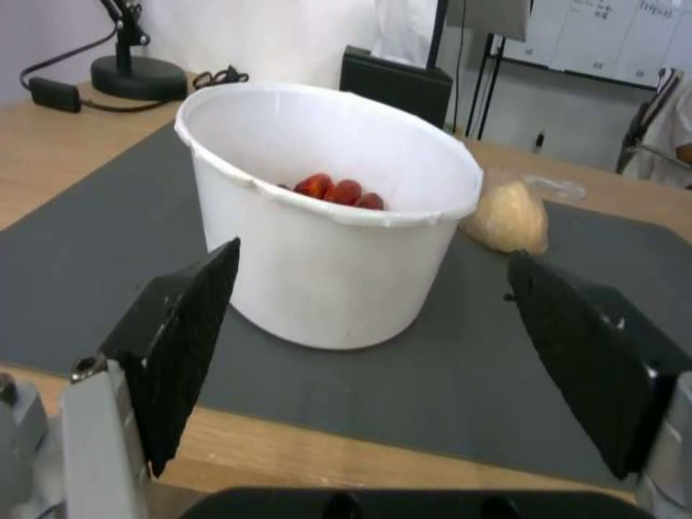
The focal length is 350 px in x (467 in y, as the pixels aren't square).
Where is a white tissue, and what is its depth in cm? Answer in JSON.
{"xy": [395, 44], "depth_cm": 64.5}
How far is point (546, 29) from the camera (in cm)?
242.4
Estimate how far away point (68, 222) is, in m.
0.297
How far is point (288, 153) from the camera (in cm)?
36.6
